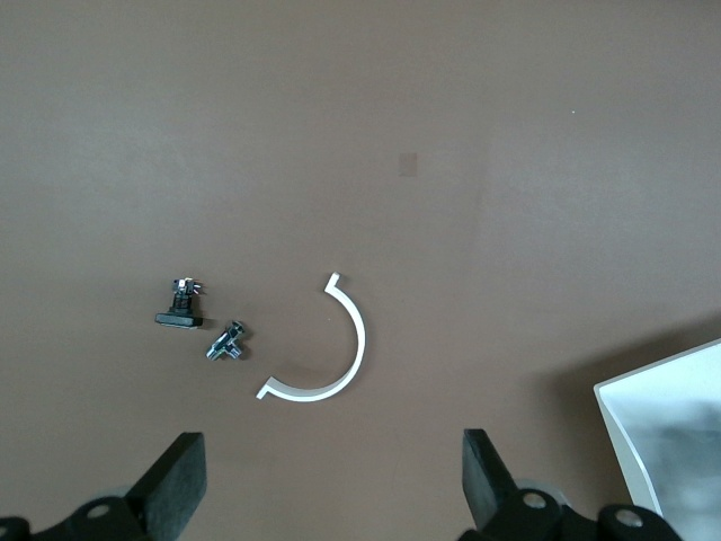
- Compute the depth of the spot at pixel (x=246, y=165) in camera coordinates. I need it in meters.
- 0.558 m
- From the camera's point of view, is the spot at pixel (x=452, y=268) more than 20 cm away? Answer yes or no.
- yes
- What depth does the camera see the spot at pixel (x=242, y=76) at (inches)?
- 21.5 in
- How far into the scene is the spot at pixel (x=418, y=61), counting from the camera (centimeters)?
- 53.5 cm
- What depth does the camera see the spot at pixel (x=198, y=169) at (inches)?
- 22.1 in
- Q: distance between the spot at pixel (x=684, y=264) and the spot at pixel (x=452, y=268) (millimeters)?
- 291 mm
